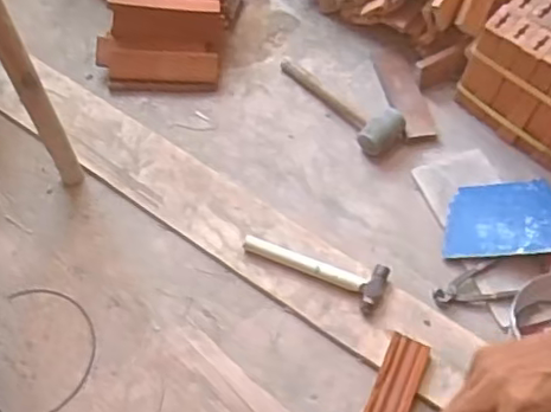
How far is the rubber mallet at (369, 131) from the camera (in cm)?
136.9
